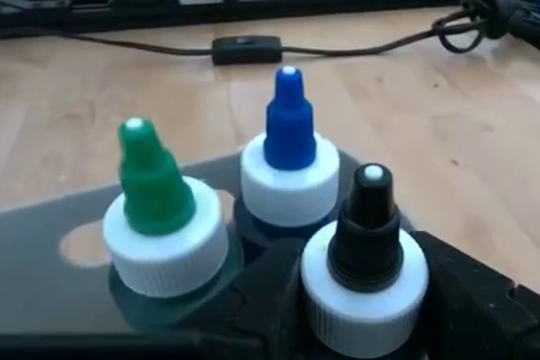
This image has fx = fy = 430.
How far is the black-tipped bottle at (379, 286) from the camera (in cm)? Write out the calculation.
Physical size ≈ 2.5 cm
Edges: (303, 283), (425, 289)
Size in pixels = √((425 - 303)² + (289 - 283)²) = 122 px
Depth = focal length × physical size / size in pixels = 430 × 2.5 / 122 = 8.8 cm
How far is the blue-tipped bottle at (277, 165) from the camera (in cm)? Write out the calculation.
Physical size ≈ 2.5 cm
Edges: (242, 161), (339, 174)
Size in pixels = √((339 - 242)² + (174 - 161)²) = 98 px
Depth = focal length × physical size / size in pixels = 430 × 2.5 / 98 = 11.0 cm
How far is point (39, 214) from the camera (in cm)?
13.2
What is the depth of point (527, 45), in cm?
41.0
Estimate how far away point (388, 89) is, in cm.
33.8
